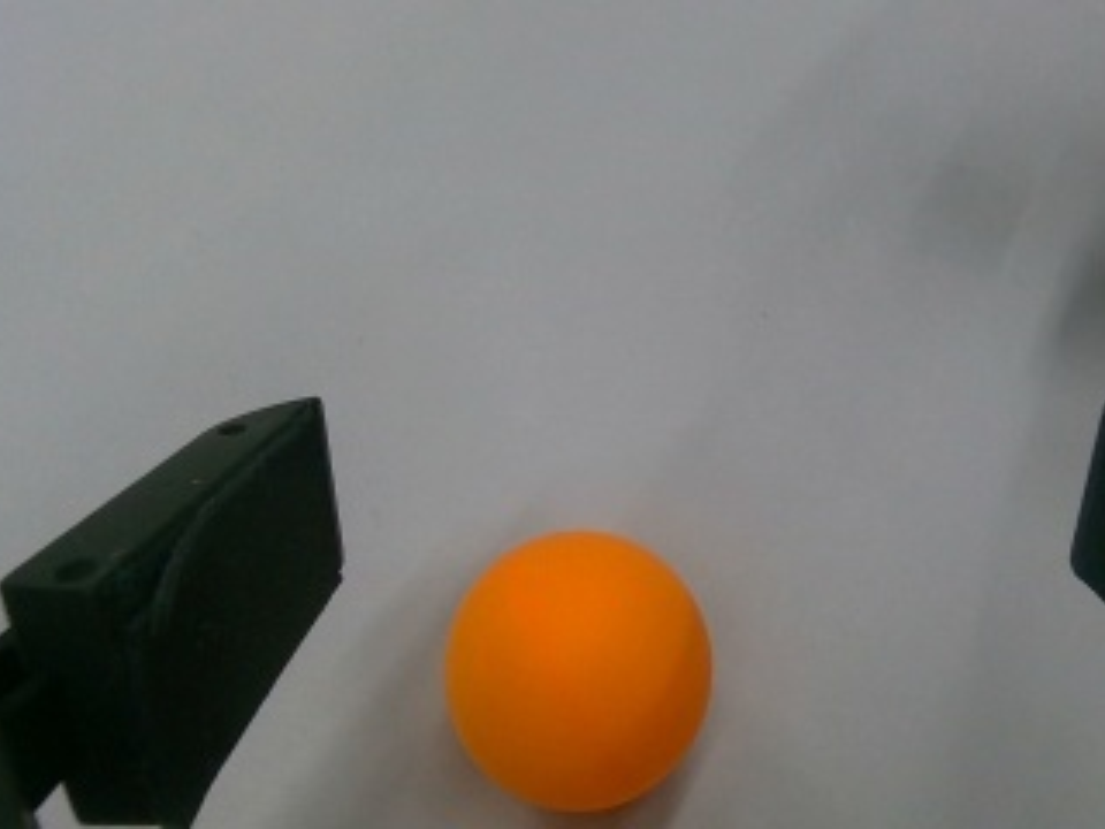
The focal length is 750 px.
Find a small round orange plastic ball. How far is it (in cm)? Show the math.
Pixel: (578, 647)
Edges: (447, 671), (709, 671)
Apparent size = 709 - 447 = 262 px
Physical size: about 3.7 cm
Distance from the camera = focal length * physical size / apparent size = 750 * 3.7 / 262 = 10.6 cm
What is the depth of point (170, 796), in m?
0.06
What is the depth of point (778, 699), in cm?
13.6
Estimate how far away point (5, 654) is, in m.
0.06
